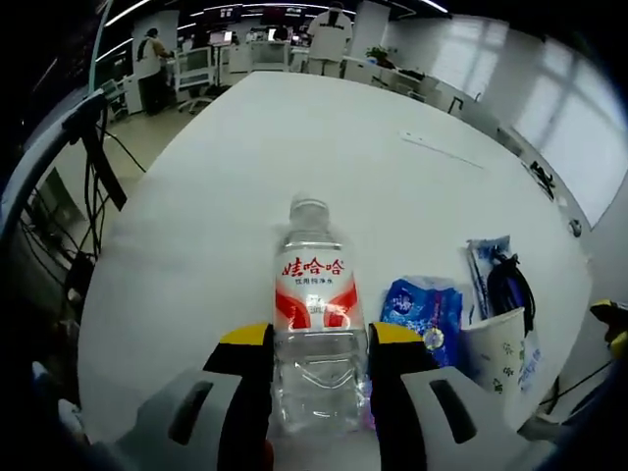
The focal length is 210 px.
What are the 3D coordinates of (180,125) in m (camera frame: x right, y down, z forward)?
(-1.662, -1.285, 1.773)

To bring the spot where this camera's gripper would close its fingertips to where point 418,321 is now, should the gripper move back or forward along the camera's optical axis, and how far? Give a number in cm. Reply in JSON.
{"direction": "forward", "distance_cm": 2.4}

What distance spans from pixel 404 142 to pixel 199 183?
15.06 inches

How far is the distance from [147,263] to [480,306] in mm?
353

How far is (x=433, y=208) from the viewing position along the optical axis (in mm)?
259

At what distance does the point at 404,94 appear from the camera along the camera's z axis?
2368 mm

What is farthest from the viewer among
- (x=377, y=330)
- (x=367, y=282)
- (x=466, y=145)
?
(x=466, y=145)

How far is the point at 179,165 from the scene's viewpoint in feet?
0.760

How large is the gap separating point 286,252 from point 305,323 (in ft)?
0.148

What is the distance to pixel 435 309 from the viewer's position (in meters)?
0.150

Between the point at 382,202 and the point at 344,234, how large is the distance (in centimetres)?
7.5

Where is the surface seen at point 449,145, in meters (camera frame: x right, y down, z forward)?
(0.357, -0.245, 0.457)

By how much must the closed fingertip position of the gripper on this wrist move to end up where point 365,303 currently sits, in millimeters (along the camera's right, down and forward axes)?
(40, 8, 40)

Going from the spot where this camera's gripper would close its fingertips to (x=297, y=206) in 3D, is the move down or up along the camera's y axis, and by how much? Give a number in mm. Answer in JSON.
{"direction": "up", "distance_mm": 71}

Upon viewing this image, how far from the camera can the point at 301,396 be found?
75mm

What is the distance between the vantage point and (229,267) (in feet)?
0.536

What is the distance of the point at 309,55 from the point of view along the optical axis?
185.0 centimetres

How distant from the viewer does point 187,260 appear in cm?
15.8

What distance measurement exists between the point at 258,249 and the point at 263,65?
2547 millimetres

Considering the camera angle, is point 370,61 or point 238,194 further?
point 370,61

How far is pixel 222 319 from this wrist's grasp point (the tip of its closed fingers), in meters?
0.076

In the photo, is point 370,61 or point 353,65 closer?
point 353,65

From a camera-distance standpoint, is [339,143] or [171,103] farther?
[171,103]

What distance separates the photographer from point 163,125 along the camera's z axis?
5.824 feet

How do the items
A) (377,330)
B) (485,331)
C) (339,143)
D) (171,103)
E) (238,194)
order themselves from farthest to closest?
(171,103)
(339,143)
(238,194)
(485,331)
(377,330)

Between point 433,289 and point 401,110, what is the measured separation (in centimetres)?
62.6

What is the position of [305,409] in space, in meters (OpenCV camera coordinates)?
(-0.007, 0.081, 0.070)
